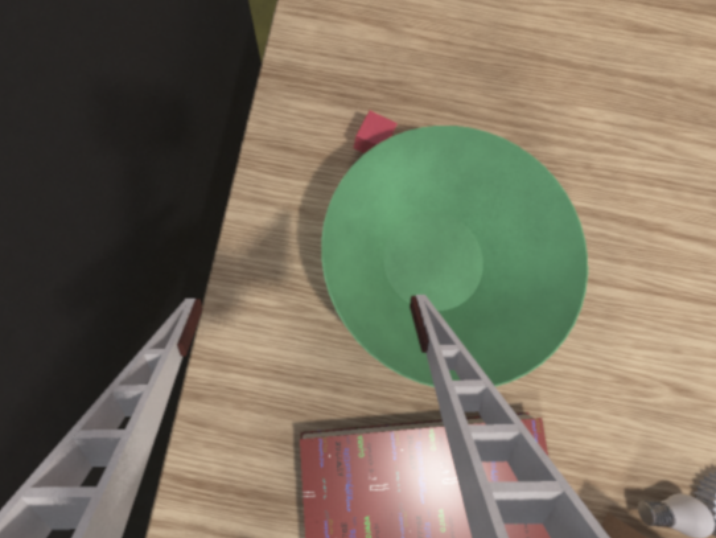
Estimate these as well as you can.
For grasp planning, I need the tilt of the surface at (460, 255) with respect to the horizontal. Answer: 0 degrees
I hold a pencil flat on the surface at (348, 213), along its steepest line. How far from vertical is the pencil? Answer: 44 degrees
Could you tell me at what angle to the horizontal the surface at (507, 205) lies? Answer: 44 degrees
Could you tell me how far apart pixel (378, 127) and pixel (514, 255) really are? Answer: 17 centimetres
